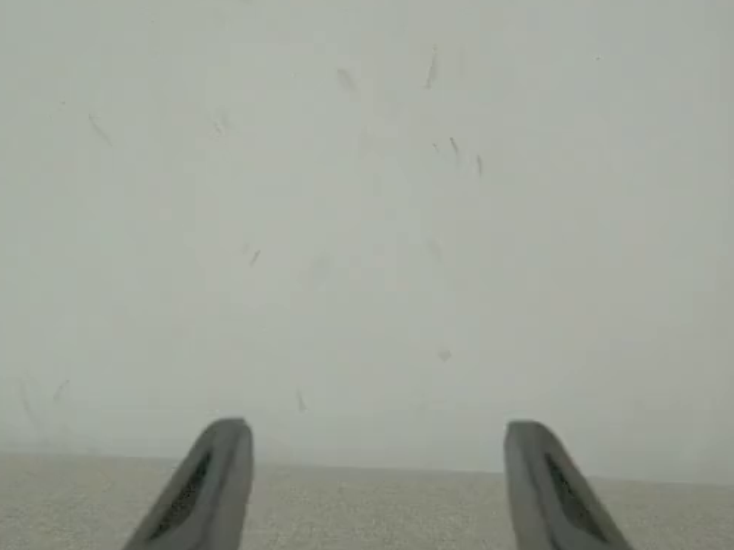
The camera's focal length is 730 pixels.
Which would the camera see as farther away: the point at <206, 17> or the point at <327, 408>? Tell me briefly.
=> The point at <327, 408> is further away.
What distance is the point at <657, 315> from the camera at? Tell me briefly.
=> About 55.8 centimeters.
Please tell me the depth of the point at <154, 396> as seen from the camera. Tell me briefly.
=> Somewhere near 66.6 centimeters.
